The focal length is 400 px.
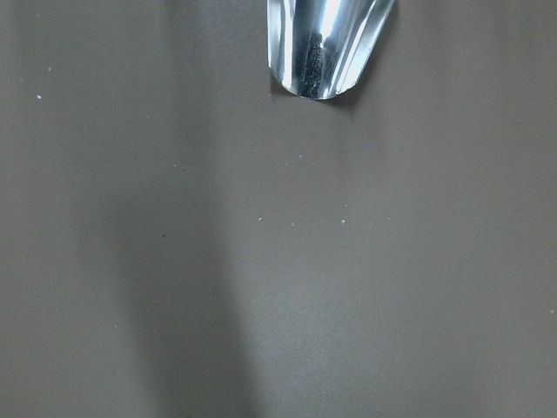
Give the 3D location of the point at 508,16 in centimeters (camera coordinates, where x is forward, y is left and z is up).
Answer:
(31.0, -17.7, 14.8)

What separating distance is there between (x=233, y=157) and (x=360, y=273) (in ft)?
0.46

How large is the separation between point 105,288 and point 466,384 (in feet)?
1.02

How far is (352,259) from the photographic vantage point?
328 millimetres

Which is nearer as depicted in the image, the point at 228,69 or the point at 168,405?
the point at 228,69

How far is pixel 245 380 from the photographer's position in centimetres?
33.8

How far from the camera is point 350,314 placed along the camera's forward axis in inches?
13.08

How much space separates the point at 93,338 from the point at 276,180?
202mm

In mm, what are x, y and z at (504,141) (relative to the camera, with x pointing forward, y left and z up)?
(318, -178, 52)

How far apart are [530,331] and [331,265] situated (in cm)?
17.4

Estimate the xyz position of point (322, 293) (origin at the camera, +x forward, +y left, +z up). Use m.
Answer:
(0.331, -0.035, -0.070)

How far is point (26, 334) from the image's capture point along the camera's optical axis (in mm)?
337

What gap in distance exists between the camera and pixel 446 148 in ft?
1.05

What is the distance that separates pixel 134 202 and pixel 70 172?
56mm

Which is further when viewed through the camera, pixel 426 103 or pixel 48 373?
pixel 48 373

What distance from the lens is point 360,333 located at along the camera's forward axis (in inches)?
13.13

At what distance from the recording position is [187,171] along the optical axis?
32.4 cm

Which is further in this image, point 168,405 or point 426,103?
point 168,405

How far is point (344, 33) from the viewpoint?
296 millimetres

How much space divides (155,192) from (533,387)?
353 mm

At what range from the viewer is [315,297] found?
331 millimetres
